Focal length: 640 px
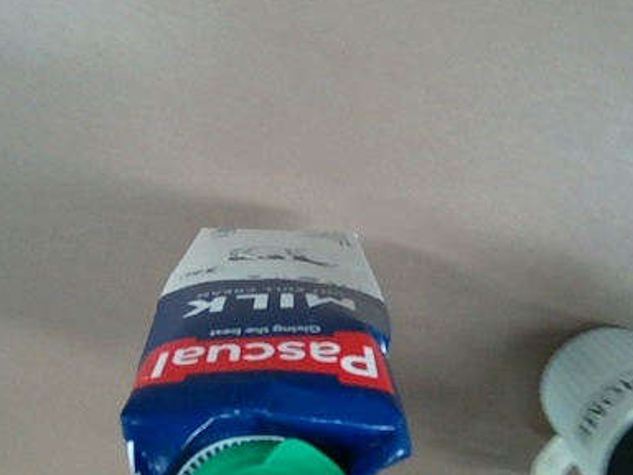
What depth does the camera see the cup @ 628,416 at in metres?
0.281 m
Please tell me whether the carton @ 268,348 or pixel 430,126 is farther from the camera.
Pixel 430,126
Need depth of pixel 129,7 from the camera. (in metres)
0.348 m
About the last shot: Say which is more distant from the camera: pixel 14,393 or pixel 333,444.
Pixel 14,393
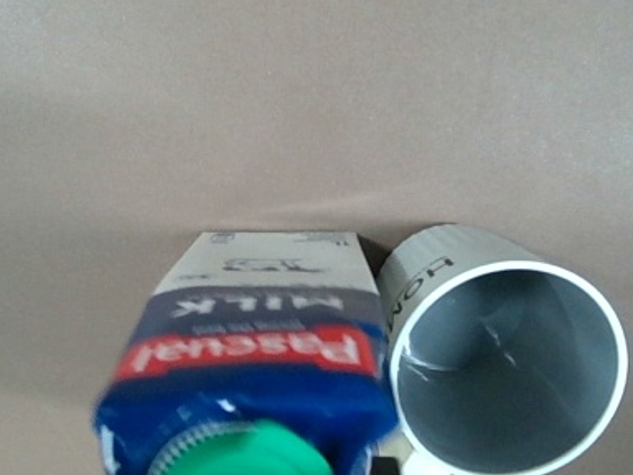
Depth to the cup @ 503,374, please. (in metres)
0.277 m
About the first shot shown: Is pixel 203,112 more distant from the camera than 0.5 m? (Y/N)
N
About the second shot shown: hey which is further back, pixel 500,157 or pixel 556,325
Pixel 500,157
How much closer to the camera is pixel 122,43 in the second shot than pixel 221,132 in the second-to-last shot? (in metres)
0.073 m
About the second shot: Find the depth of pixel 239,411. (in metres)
0.119 m
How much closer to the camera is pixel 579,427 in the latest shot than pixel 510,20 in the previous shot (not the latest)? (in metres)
0.127 m
